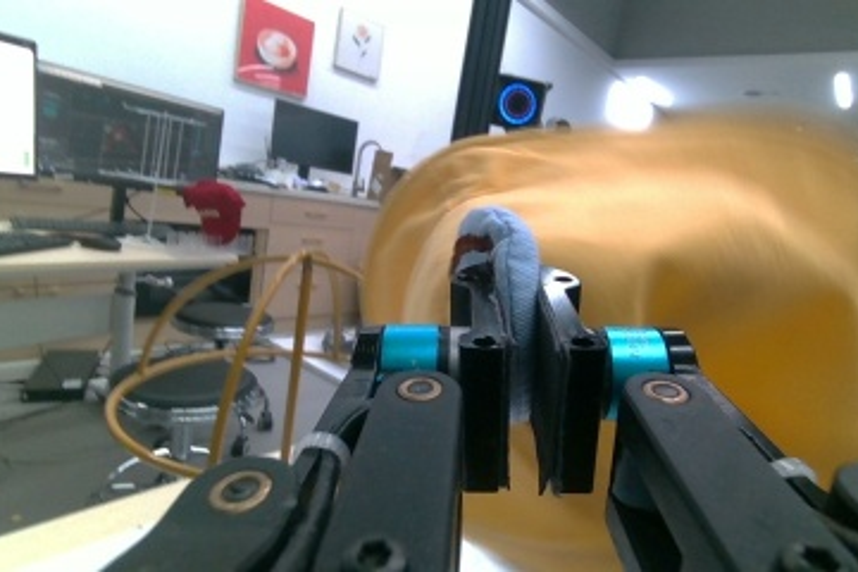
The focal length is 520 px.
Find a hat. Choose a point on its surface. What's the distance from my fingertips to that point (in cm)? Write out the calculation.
Where the fingertips would meet: pixel (504, 319), depth ≈ 11.4 cm
Hat: pixel (213, 196), depth ≈ 159.2 cm
Ahead = object depth - fingertip depth = 159.2 - 11.4 = 147.8 cm
Right of the fingertips ≈ -77.4 cm
Down from the fingertips ≈ -28.2 cm
Straight-line distance = √(ahead² + right² + down²) = √(147.8² + (-77.4)² + (-28.2)²) = 169.2 cm
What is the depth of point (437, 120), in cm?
416.2
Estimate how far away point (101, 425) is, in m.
1.75
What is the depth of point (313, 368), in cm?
253.5
